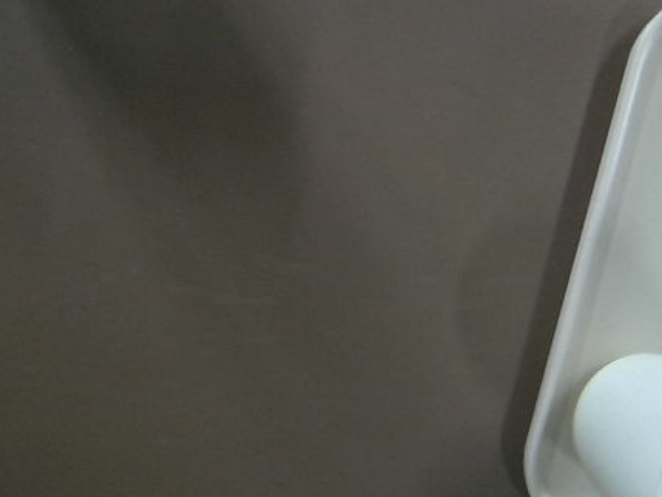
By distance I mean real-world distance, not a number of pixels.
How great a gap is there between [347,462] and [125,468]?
8.5 centimetres

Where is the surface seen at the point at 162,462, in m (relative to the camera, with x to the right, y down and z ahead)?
(-0.064, 0.081, 0.277)

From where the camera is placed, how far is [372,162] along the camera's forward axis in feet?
0.90

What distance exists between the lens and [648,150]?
11.01 inches

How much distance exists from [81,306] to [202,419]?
0.206ft

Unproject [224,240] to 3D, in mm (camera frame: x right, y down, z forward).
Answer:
(-40, -3, 272)

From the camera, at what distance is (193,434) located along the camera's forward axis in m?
0.28

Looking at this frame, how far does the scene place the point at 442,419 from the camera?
0.932 feet

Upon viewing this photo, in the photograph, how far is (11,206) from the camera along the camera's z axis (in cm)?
26.4

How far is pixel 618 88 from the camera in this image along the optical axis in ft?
0.91

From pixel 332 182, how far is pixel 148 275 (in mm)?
78

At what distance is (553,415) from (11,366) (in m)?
0.21

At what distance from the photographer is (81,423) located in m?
0.27

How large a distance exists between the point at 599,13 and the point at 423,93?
76mm

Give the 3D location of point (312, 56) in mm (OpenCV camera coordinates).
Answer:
(-7, -73, 268)

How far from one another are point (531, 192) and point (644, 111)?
54 millimetres

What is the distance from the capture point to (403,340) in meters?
0.28

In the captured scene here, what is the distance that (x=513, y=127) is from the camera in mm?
276
